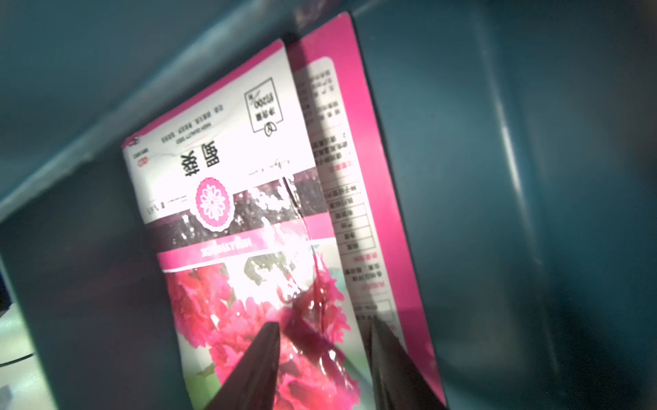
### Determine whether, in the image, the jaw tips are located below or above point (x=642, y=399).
In the image, the jaw tips are above point (x=642, y=399).

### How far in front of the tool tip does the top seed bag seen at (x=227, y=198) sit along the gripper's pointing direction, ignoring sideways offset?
Still 3 cm.

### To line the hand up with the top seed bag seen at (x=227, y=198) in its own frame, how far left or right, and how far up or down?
Move the gripper 4 cm to the left and 4 cm up.

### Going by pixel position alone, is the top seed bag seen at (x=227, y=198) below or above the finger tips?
In the 2D image, the top seed bag seen at (x=227, y=198) is above the finger tips.

